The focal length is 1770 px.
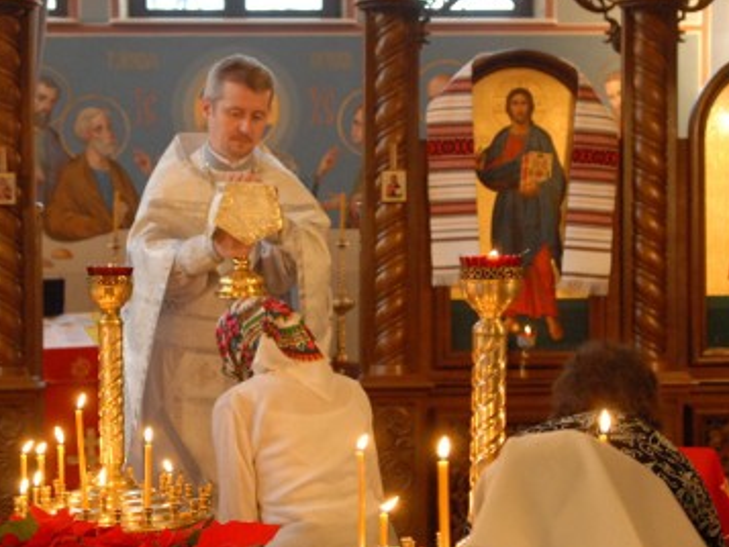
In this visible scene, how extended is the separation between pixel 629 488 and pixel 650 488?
0.04m

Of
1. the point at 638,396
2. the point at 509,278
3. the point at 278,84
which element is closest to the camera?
the point at 509,278

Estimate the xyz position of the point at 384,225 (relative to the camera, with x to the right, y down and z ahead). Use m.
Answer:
(0.08, -0.19, 7.03)

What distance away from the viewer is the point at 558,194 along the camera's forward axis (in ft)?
23.5

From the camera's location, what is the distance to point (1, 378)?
693 cm

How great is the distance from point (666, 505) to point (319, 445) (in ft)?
5.61

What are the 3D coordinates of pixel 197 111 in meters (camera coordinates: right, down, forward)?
(-1.36, -1.32, 14.41)

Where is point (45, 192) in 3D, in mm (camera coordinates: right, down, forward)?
(-2596, -658, 14356)

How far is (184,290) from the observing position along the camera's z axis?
20.8ft

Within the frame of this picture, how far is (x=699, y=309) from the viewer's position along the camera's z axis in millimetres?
7198

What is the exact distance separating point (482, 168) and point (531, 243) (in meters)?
0.37

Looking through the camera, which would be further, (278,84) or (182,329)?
(278,84)

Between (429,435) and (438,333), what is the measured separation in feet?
1.35

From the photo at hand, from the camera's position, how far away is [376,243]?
705cm

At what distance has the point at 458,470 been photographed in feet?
23.1

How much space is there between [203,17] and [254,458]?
35.6 ft

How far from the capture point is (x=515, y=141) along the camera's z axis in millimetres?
7170

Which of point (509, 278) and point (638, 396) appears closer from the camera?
point (509, 278)

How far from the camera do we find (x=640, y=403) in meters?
4.02

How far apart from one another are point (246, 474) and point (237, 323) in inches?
17.6

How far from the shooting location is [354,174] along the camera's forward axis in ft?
47.6

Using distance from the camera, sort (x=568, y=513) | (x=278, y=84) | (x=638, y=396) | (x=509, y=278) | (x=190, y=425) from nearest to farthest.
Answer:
1. (x=568, y=513)
2. (x=509, y=278)
3. (x=638, y=396)
4. (x=190, y=425)
5. (x=278, y=84)
